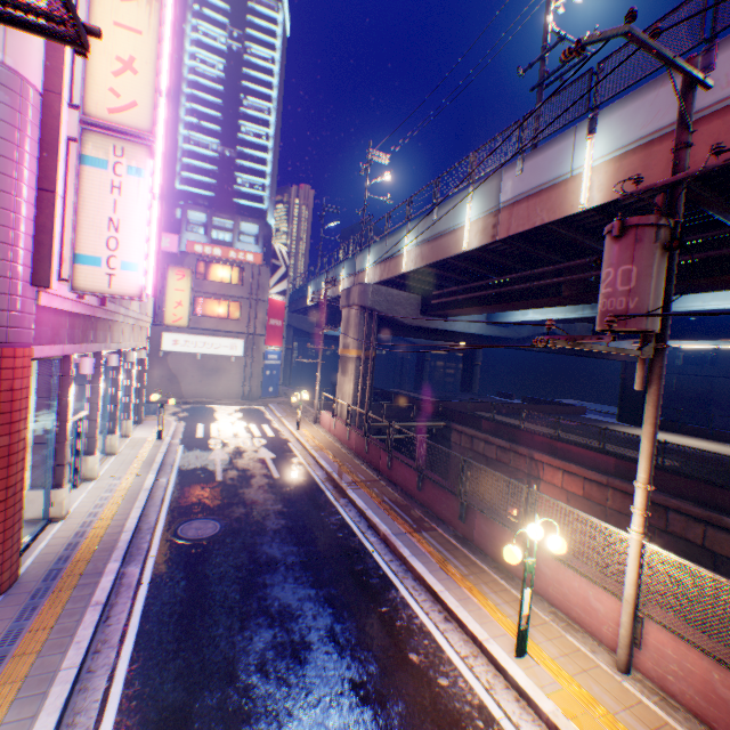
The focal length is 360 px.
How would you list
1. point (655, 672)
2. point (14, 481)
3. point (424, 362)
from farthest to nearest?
point (424, 362), point (14, 481), point (655, 672)

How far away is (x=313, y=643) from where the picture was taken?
20.9ft

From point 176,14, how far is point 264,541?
26257mm

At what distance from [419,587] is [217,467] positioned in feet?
32.4

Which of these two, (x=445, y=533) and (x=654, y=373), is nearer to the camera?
(x=654, y=373)

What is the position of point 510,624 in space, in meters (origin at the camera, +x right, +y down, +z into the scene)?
(2.77, 4.94, 6.95)

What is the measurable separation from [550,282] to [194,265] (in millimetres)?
26417

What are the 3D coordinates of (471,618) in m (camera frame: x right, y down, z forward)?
(2.05, 4.89, 7.03)

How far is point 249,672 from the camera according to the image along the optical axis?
5.70 m

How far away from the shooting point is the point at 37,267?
6695 mm

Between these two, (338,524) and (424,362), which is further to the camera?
(424,362)

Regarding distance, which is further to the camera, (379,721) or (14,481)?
(14,481)

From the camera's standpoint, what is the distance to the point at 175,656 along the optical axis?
19.3 feet

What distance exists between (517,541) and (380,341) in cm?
4552

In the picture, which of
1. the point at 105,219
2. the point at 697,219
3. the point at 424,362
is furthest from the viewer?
the point at 424,362

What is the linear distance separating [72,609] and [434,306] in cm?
2034

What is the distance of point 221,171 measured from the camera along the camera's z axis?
55.2 m

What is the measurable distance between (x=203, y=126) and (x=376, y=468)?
60.3 metres

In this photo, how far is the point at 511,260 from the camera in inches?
610

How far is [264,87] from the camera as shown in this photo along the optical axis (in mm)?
56781

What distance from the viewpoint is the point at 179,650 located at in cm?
598

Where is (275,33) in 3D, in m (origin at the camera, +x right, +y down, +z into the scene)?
(-13.97, -51.69, 56.94)

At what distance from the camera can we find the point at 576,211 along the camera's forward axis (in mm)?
10164
